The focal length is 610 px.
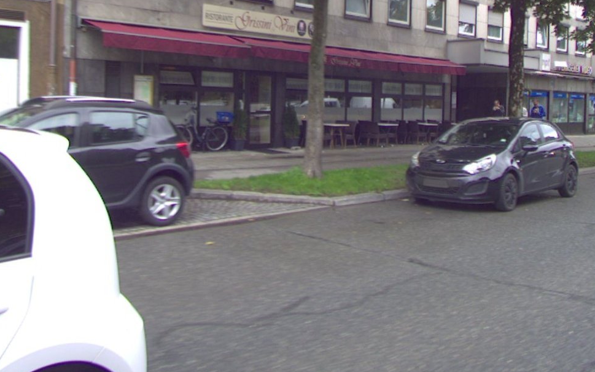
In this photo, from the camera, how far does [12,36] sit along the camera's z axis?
13.7 meters

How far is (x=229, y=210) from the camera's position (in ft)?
30.3

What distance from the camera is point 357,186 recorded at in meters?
11.0

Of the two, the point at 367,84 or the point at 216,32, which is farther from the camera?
the point at 367,84

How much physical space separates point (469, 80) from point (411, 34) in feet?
25.9

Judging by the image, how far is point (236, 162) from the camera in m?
13.8

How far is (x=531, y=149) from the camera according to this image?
10.3 metres

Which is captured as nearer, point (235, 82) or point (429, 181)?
point (429, 181)

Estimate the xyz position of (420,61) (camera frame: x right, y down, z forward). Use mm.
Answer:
(4254, -4148, 21066)

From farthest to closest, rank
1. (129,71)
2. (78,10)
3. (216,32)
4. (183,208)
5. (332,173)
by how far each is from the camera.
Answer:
(216,32) → (129,71) → (78,10) → (332,173) → (183,208)

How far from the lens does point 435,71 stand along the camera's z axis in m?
21.8

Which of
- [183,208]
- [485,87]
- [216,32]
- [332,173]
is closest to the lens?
[183,208]

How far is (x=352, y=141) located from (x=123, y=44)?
9.78m

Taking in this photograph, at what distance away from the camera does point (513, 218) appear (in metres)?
9.03

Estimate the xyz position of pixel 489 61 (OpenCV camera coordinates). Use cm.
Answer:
(739, -462, 2364)

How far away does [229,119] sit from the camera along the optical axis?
52.9ft

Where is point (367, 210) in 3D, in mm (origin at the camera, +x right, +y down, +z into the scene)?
(1070, 351, 9601)

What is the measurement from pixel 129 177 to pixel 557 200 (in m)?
7.50

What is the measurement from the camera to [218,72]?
16584 millimetres

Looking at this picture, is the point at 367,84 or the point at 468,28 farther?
the point at 468,28

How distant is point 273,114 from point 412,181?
27.0 ft

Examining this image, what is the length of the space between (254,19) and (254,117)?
304cm

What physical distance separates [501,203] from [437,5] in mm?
16274
